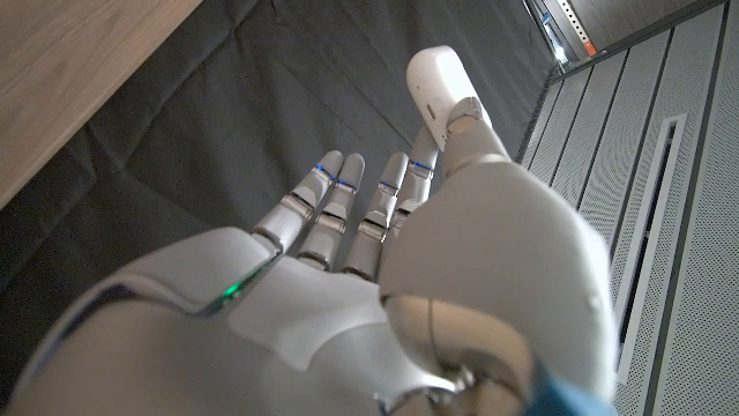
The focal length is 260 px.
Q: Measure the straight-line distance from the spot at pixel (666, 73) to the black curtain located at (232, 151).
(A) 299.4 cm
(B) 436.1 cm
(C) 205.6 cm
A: C
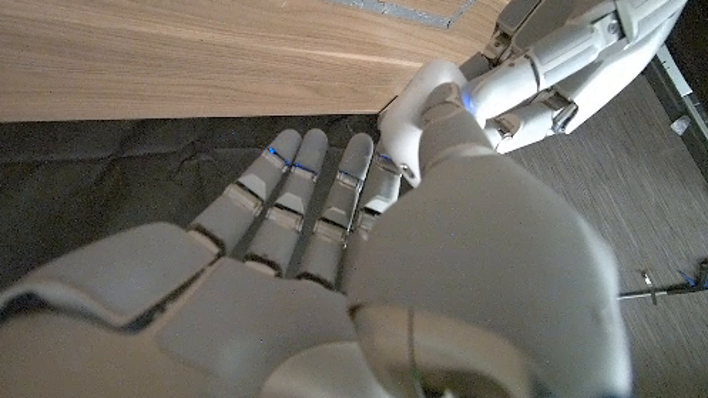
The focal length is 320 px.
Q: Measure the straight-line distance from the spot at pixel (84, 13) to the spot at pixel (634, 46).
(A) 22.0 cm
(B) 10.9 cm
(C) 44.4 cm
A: C
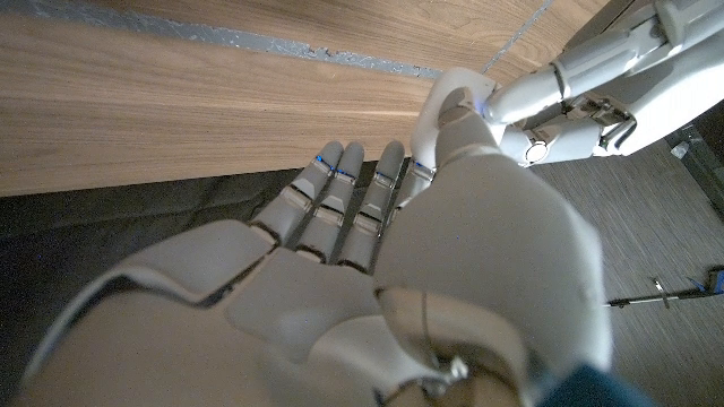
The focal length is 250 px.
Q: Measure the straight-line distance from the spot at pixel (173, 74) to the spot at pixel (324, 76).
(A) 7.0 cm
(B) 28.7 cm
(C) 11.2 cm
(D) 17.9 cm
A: D
